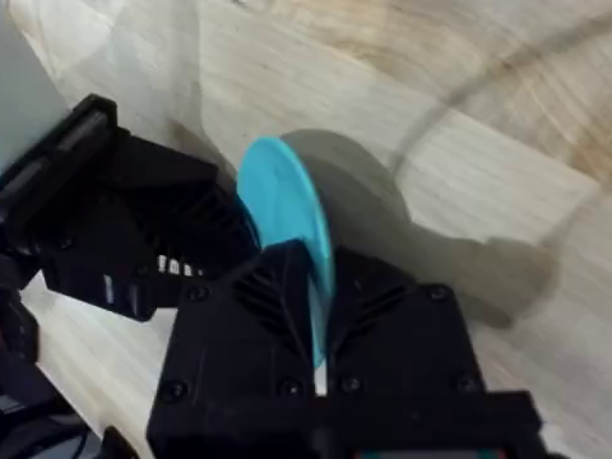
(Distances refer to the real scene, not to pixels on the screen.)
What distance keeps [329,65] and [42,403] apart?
163.8cm

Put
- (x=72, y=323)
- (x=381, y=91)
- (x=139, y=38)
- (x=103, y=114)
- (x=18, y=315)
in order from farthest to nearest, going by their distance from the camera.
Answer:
(x=18, y=315) > (x=72, y=323) > (x=139, y=38) > (x=103, y=114) > (x=381, y=91)

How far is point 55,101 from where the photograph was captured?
0.227 meters

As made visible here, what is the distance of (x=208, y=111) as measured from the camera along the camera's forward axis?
0.268 meters

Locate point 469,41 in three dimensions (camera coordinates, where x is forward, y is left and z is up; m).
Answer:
(0.177, -0.063, 0.072)

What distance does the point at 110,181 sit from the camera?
0.232 metres

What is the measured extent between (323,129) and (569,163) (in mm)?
108

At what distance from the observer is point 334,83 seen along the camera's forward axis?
0.709 ft

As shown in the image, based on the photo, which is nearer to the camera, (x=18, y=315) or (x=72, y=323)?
(x=72, y=323)

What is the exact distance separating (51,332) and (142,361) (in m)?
0.152

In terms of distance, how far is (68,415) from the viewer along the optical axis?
59.84 inches

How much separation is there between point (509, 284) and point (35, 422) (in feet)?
5.466

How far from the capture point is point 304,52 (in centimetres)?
22.0

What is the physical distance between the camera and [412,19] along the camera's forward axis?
0.187m

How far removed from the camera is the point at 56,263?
0.689 feet

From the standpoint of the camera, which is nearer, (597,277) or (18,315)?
(597,277)

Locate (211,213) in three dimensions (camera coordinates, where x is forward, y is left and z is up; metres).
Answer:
(0.247, 0.050, 0.008)

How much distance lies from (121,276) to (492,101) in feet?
0.555

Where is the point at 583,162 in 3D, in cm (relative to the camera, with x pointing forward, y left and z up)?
(16.7, -10.1, 2.4)

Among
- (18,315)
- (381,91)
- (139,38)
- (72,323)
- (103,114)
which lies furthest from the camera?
(18,315)

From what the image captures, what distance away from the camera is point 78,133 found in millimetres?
233
